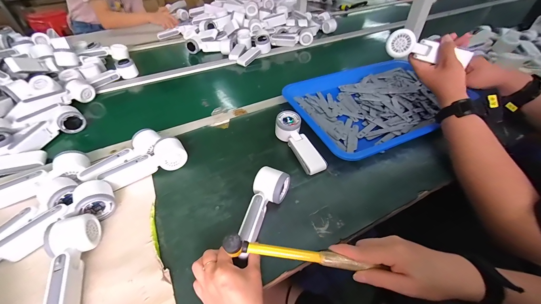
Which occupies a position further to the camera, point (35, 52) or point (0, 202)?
point (35, 52)

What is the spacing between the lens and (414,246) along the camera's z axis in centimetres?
28.4

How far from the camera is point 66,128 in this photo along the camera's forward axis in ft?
1.916

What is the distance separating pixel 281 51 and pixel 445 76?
2.198ft

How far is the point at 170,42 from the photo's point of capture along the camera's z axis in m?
1.095

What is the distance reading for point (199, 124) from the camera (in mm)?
612

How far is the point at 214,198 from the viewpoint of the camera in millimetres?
446

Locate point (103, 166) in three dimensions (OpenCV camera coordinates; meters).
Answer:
(-0.339, 0.029, 0.466)

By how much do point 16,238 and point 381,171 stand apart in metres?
0.655

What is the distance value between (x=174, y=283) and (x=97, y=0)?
1.407 m

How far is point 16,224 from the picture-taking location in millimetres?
379

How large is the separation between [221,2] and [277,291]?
4.120 ft

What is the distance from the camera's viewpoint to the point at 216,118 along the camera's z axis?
0.636m

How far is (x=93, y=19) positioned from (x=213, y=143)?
1.336 meters

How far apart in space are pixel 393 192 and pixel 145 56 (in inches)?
75.20

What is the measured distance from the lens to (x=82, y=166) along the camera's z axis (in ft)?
1.505

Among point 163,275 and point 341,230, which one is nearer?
point 163,275

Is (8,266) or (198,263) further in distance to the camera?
(8,266)

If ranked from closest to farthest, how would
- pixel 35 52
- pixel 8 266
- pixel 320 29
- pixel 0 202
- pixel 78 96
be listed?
pixel 8 266
pixel 0 202
pixel 78 96
pixel 35 52
pixel 320 29

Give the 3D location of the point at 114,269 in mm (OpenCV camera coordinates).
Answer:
(-244, 185, 360)

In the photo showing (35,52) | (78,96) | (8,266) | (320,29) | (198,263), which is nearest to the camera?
(198,263)

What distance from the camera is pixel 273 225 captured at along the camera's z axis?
409mm

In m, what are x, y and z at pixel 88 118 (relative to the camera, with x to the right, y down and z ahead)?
(-0.575, -0.106, 0.724)
